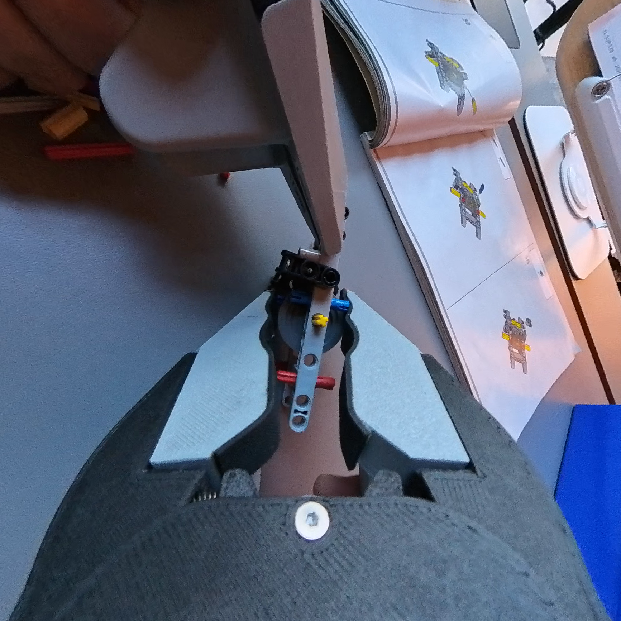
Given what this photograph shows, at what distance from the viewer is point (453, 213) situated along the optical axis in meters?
0.242

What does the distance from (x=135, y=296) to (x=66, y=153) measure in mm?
60

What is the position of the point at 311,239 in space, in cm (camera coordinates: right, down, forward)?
(0.1, -4.2, 17.4)

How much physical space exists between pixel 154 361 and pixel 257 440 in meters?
0.077

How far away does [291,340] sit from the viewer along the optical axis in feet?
0.400

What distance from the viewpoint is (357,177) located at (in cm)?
20.1

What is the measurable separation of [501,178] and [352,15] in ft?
0.667

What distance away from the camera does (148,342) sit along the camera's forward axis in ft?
0.402

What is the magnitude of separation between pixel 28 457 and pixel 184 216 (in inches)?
4.36

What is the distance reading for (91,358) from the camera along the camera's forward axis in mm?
112

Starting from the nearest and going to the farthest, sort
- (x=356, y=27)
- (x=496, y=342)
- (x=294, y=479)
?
(x=294, y=479) < (x=356, y=27) < (x=496, y=342)

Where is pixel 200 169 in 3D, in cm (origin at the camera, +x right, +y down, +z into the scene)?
(-4.3, -5.5, 11.6)

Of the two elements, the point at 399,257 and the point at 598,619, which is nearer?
the point at 598,619

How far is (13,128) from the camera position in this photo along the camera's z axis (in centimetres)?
11.2

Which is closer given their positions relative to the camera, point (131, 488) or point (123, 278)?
point (131, 488)

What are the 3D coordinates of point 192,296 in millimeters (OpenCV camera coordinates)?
(-55, -6, 135)

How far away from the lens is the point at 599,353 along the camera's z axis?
0.375 metres

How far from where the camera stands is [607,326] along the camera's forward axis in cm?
40.2

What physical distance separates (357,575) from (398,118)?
0.742 ft

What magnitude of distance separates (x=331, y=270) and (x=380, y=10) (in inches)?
9.03

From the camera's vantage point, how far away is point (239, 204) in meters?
0.154

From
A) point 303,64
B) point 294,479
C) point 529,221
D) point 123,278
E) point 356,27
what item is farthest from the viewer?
point 529,221

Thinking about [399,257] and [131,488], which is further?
[399,257]
